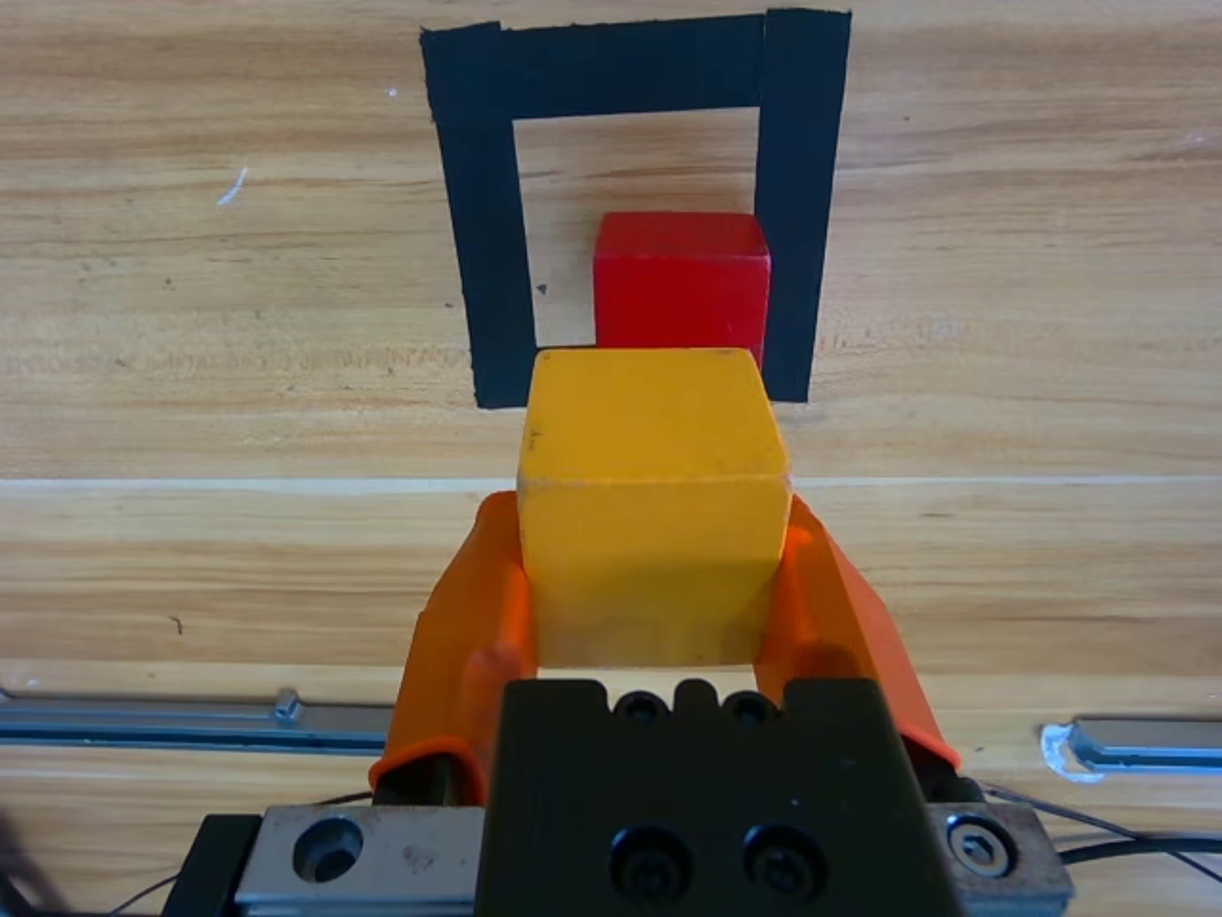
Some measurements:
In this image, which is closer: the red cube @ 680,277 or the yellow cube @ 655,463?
yellow cube
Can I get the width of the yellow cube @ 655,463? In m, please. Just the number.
0.040
